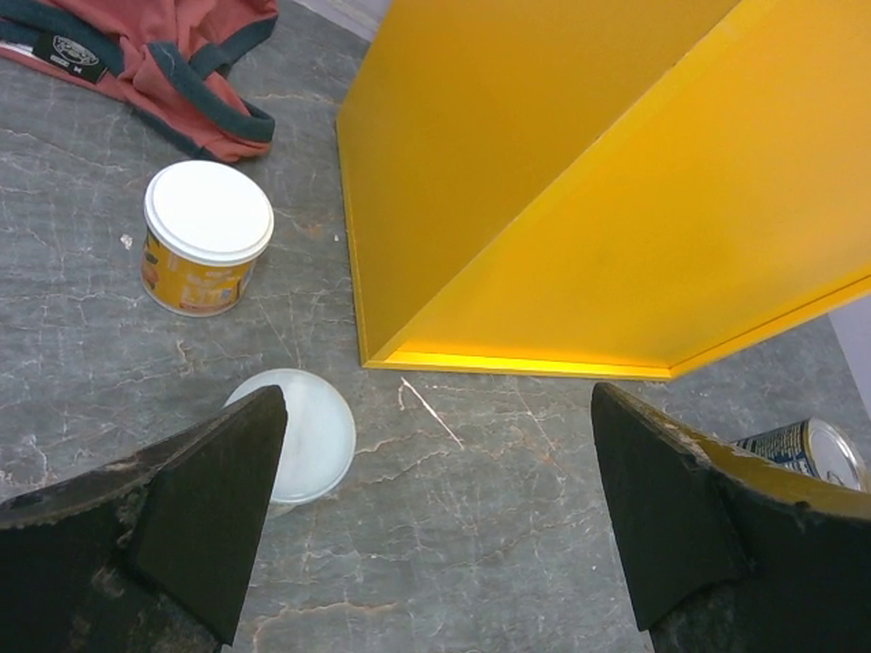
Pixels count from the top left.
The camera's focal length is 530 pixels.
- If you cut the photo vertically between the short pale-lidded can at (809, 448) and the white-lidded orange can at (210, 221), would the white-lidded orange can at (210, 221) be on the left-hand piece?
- yes
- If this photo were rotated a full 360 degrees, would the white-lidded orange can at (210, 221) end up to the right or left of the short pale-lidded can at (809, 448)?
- left
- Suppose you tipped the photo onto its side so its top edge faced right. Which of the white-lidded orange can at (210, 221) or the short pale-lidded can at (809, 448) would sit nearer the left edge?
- the short pale-lidded can
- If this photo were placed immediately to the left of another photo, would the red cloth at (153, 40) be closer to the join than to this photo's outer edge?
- no
